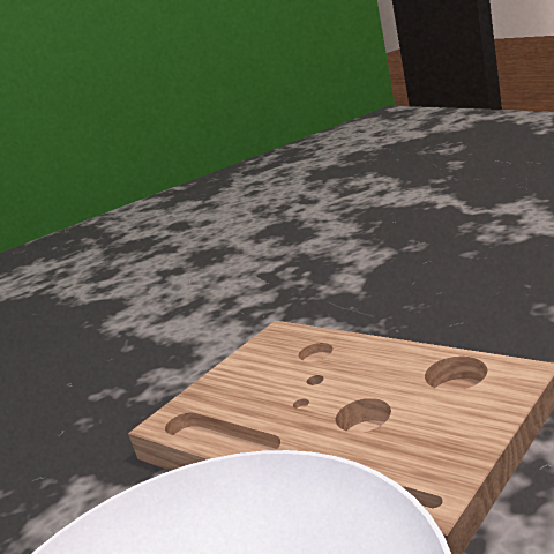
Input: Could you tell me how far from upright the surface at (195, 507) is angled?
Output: 42°
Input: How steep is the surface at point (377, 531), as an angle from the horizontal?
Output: 47°
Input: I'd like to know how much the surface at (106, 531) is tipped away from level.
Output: 54°
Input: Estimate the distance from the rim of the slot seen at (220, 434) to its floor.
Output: 7 mm
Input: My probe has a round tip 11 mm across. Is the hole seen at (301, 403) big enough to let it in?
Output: No
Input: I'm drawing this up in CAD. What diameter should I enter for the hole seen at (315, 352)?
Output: 17 mm
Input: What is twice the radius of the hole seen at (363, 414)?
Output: 23 mm
